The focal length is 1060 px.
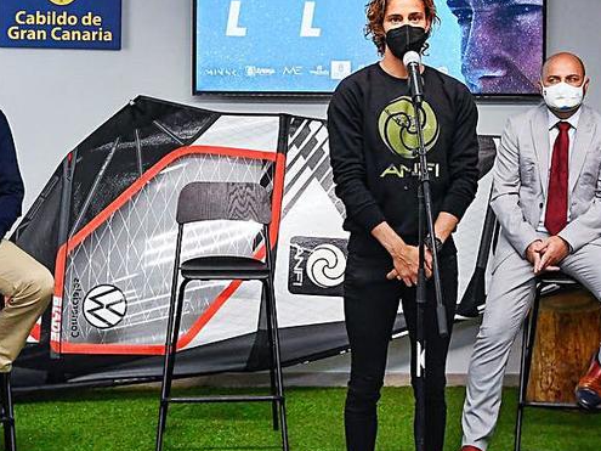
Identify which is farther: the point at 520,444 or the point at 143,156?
the point at 143,156

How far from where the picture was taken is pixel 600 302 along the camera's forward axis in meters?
4.03

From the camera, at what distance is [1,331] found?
11.9ft

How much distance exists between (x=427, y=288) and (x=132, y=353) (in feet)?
7.23

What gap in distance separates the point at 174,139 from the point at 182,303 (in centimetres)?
88

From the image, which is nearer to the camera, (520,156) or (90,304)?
(520,156)

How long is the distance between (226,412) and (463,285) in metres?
1.25

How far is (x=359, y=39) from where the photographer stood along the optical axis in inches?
195

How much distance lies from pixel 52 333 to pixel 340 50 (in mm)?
1845

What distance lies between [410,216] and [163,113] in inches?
92.6

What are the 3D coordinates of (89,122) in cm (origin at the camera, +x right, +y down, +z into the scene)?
(-100, -49, 501)

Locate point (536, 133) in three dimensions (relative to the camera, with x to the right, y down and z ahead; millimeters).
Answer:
(884, -347, 3994)

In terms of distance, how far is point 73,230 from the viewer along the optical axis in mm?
4826

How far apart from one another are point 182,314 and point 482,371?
1582 millimetres

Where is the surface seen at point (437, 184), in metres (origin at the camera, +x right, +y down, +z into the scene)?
(0.38, -0.11, 2.91)

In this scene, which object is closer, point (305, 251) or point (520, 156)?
point (520, 156)

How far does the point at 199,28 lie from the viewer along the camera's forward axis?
16.1 ft

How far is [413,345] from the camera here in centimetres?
273

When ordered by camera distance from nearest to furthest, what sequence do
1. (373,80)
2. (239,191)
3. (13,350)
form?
1. (373,80)
2. (13,350)
3. (239,191)

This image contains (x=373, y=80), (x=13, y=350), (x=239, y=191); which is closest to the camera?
(x=373, y=80)

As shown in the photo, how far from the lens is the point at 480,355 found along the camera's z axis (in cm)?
380

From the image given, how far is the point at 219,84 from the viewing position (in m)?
4.96

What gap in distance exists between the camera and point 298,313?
16.1 feet
